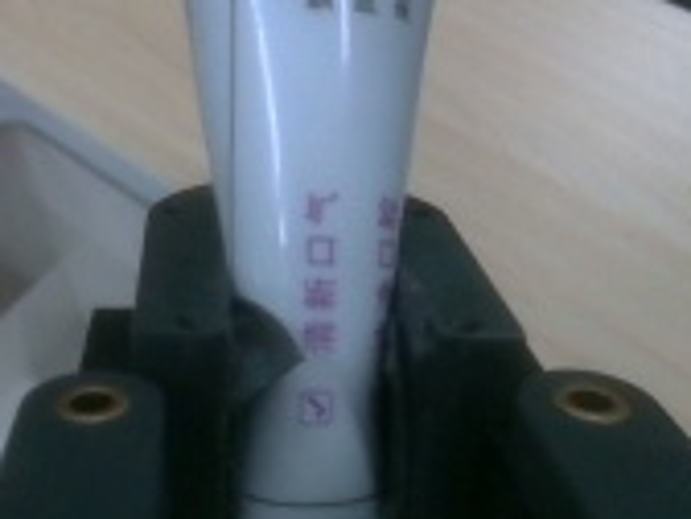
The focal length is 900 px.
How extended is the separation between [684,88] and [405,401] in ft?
1.15

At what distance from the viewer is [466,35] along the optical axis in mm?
404

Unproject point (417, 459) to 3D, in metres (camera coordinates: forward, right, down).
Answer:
(0.080, 0.006, 0.017)

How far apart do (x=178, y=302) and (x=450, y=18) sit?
1.167 feet

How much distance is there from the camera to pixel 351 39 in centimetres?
7.9

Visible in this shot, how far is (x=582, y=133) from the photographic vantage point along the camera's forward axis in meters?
0.38

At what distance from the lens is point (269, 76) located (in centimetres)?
7.8

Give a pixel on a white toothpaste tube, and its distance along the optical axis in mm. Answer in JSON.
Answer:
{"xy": [314, 117], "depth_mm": 79}

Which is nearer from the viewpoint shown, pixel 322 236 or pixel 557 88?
pixel 322 236

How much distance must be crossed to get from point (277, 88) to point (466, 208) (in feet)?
0.92

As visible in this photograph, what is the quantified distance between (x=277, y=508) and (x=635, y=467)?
33 millimetres

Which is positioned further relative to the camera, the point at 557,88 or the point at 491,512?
the point at 557,88

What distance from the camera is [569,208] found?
357 mm

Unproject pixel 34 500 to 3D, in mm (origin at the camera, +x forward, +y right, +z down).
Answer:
(58, -21, 16)

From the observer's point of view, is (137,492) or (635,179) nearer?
(137,492)

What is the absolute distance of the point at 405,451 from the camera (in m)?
0.08

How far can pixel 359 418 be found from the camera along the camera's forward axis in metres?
0.09

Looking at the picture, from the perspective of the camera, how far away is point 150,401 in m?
0.07
